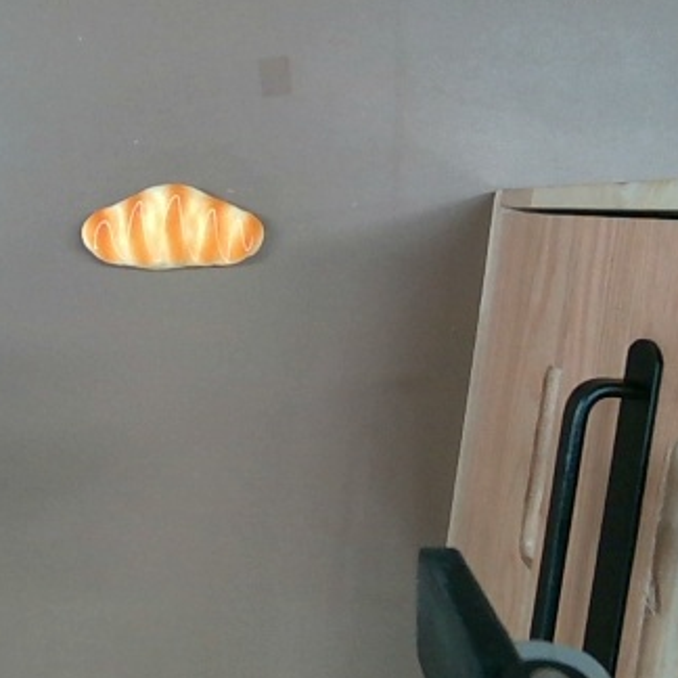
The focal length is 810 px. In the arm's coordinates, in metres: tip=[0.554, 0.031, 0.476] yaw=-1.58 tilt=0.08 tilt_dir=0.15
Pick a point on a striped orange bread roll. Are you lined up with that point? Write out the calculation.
Striped orange bread roll: at (166, 224)
Where the gripper would land: (224, 281)
Offset right in the picture ~ -0.041 m
Offset up in the picture ~ 0.047 m
Picture right, in the arm's axes = (cos(yaw), sin(yaw)) = (cos(-1.58), sin(-1.58)) = (-0.009, -1.000)
Picture up, in the arm's axes = (-sin(yaw), cos(yaw)) = (1.000, -0.009)
Move = offset right * picture right + offset up * picture up = -0.041 * (-0.009, -1.000) + 0.047 * (1.000, -0.009) = (0.047, 0.041) m
Target = tip + move = (0.554, 0.031) + (0.047, 0.041) = (0.601, 0.072) m
Length of the move = sqrt(0.047**2 + 0.041**2) = 0.062 m
Lined up (within 0.02 m)? 0.062 >= 0.02, so no
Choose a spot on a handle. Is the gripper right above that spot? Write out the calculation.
Handle: at (639, 386)
Where the gripper would land: (224, 281)
Offset right in the picture ~ 0.199 m
Offset up in the picture ~ -0.023 m
Picture right, in the arm's axes = (cos(yaw), sin(yaw)) = (cos(-1.58), sin(-1.58)) = (-0.009, -1.000)
Picture up, in the arm's axes = (-sin(yaw), cos(yaw)) = (1.000, -0.009)
Move = offset right * picture right + offset up * picture up = 0.199 * (-0.009, -1.000) + (-0.023) * (1.000, -0.009) = (-0.025, -0.199) m
Target = tip + move = (0.554, 0.031) + (-0.025, -0.199) = (0.529, -0.168) m
Length of the move = sqrt((-0.025)**2 + (-0.199)**2) = 0.201 m
Lined up (within 0.02 m)? 0.201 >= 0.02, so no
